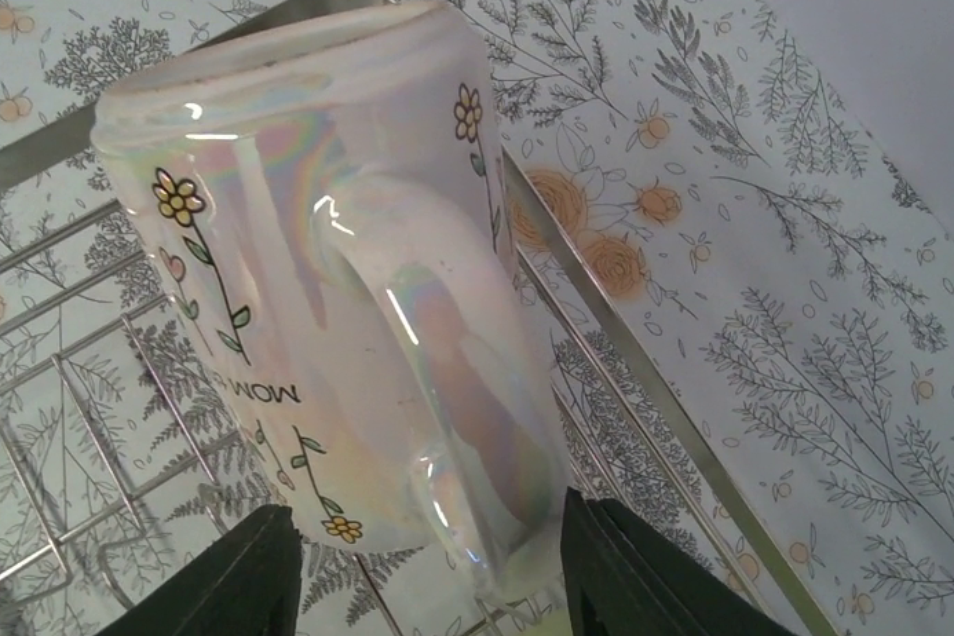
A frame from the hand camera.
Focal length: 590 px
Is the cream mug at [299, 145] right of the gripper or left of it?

Left

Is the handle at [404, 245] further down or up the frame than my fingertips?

Up

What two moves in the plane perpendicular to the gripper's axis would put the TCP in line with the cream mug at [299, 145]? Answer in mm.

24 millimetres left / 57 millimetres up

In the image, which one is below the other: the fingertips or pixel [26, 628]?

Pixel [26, 628]

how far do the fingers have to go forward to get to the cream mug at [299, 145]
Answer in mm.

25 millimetres

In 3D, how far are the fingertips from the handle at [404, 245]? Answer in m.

0.047 metres

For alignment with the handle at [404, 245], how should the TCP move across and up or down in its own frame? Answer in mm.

6 millimetres left / 46 millimetres up

